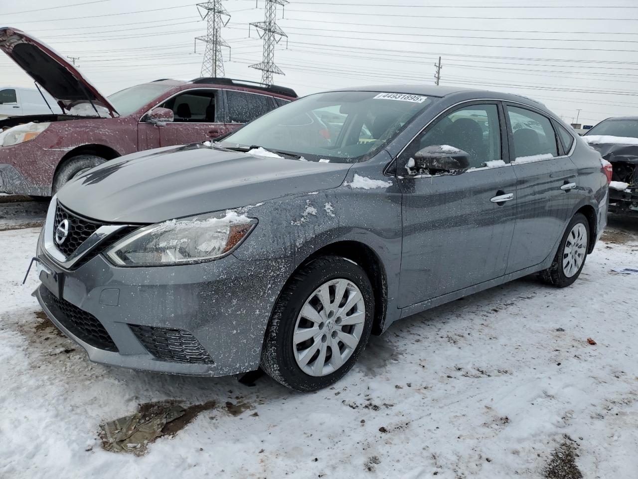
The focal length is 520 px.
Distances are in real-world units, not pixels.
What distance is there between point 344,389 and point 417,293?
0.75 metres

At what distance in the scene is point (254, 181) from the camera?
8.10ft

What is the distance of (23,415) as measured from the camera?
232 centimetres

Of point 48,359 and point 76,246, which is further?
point 48,359

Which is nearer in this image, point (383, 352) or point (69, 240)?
point (69, 240)

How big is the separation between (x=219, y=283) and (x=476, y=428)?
1.39 m

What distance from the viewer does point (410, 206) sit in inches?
114

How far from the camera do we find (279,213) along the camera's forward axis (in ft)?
7.76

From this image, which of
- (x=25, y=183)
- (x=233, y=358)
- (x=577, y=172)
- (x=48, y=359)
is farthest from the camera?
(x=25, y=183)

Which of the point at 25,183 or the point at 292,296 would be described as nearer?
the point at 292,296

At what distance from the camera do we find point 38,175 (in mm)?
5512

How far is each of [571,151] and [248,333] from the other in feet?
11.1

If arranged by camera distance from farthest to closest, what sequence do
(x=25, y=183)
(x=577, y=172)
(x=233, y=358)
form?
(x=25, y=183), (x=577, y=172), (x=233, y=358)

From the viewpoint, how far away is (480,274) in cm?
350

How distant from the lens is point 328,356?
2719 millimetres

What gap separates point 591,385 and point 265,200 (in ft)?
7.02

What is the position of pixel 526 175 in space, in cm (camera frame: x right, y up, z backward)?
(149, 46, -372)

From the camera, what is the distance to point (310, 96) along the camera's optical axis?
13.4 ft

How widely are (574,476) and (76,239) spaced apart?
2.43 m

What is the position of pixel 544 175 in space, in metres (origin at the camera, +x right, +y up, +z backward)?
(1.70, 0.48, -3.90)

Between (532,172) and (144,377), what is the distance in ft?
9.70

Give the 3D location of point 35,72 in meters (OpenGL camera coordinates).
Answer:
(-3.15, 1.86, -5.75)

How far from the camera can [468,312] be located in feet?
12.9
